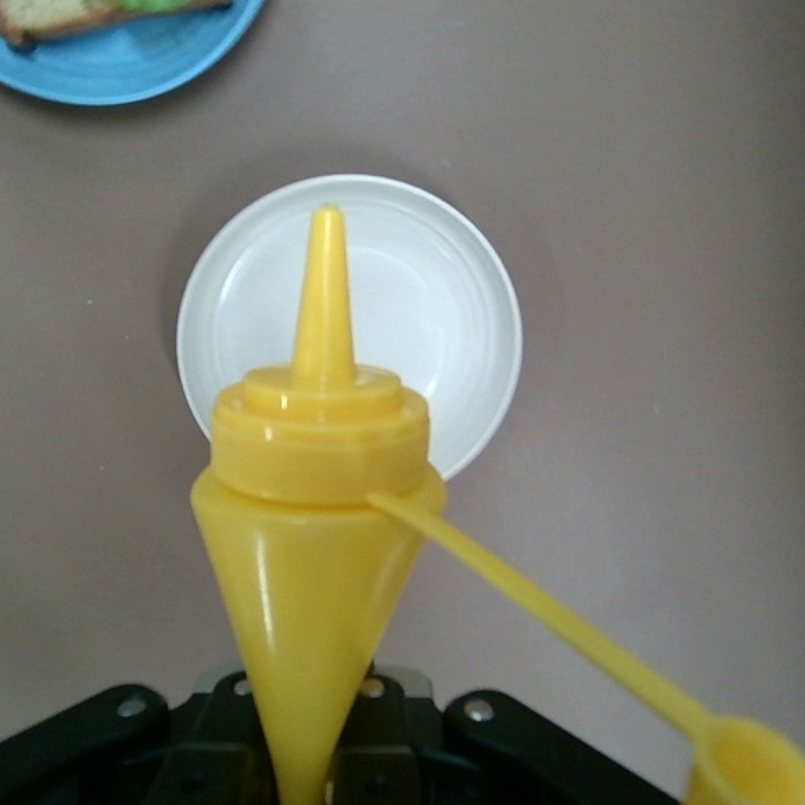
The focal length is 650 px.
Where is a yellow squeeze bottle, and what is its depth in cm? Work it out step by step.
Location: (312, 435)
Endpoints: (210, 465), (418, 550)
Size in pixels = √((418 − 210)² + (550 − 465)²) = 225 px
True size ≈ 3.8 cm
Distance = focal length × true size ÷ size in pixels = 650 × 3.8 ÷ 225 = 11.0 cm
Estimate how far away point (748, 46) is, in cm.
36.1
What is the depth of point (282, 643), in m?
0.103
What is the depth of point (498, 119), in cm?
36.0
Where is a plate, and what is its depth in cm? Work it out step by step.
Location: (436, 311)
Endpoints: (187, 287), (521, 346)
Size in pixels = √((521 − 187)² + (346 − 287)²) = 339 px
True size ≈ 18.9 cm
Distance = focal length × true size ÷ size in pixels = 650 × 18.9 ÷ 339 = 36.2 cm
